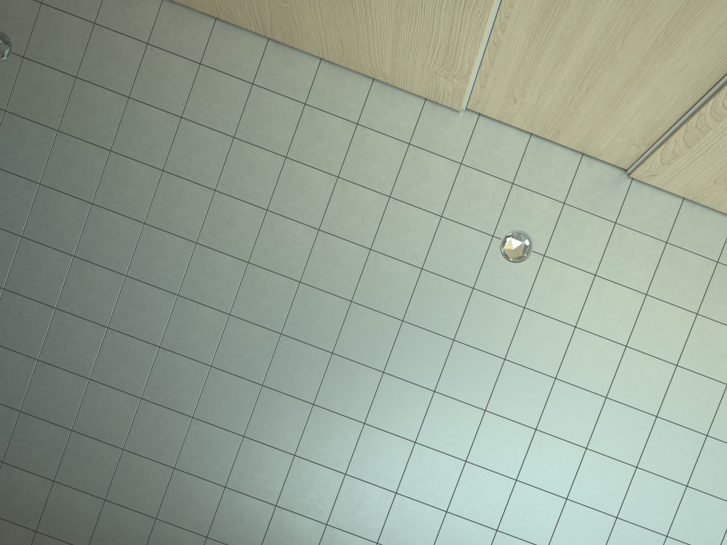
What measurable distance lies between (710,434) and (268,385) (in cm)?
265

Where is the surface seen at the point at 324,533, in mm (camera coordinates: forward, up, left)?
(3359, -1507, 236)

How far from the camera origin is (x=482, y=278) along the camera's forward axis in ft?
12.2

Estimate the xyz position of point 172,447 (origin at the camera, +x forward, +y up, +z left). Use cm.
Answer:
(348, -101, 113)

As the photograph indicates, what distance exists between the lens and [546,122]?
3.77 metres

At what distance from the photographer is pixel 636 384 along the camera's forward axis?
3.58 meters

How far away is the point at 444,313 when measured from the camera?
3.68 metres

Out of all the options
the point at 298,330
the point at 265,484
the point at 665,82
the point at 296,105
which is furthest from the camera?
the point at 296,105

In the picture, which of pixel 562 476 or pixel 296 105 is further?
pixel 296 105

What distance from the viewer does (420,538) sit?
336 centimetres

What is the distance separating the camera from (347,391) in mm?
3567

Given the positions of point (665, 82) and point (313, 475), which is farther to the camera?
point (313, 475)

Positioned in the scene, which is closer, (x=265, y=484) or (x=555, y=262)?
(x=265, y=484)

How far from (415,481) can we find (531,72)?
2.21m

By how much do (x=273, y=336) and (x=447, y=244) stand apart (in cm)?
115

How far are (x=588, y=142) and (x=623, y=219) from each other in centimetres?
48

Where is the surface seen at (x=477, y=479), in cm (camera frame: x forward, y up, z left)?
(344, -119, -68)

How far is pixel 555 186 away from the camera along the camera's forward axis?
3863 millimetres

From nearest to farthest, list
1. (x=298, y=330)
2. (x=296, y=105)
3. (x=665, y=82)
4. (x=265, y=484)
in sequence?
(x=665, y=82)
(x=265, y=484)
(x=298, y=330)
(x=296, y=105)

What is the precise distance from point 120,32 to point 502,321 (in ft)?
9.07

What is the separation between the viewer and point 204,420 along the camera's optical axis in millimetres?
3523

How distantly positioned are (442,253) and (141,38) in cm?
213

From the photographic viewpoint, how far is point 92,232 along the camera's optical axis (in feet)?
12.4
